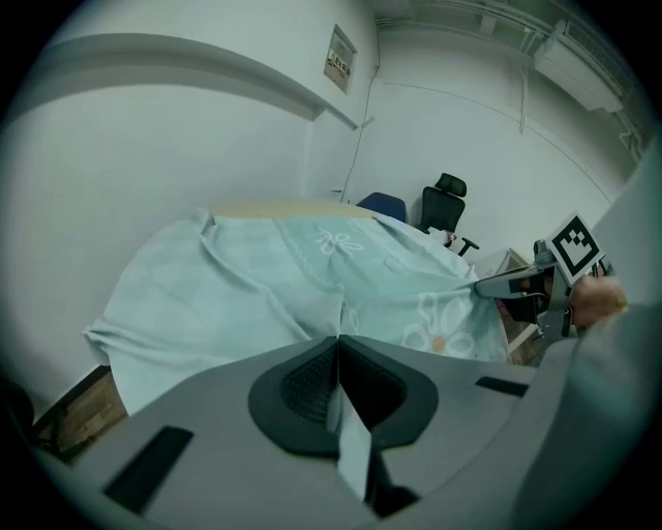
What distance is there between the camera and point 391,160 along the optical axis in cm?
145.3

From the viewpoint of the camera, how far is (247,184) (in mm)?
858

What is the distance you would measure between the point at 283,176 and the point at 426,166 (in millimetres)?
1413

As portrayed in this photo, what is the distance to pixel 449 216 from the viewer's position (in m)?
1.35

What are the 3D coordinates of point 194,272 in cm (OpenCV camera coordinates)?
(-21.0, 1.6, 19.2)

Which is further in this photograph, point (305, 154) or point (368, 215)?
point (305, 154)

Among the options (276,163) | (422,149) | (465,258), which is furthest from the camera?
(465,258)

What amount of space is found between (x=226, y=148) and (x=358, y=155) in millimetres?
1418

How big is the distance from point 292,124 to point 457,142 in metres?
1.56

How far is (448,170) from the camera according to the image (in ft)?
4.05

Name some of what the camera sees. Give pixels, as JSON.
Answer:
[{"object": "tablecloth", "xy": [300, 300]}]

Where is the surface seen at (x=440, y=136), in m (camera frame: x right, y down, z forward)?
(1.081, -1.269, 1.117)

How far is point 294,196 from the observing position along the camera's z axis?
50.67 inches

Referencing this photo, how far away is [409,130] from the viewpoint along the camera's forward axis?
4.047 ft

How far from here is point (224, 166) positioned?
2.212 feet

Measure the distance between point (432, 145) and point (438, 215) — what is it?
0.74 metres

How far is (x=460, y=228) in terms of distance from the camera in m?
1.40

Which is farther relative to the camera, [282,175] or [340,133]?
[340,133]
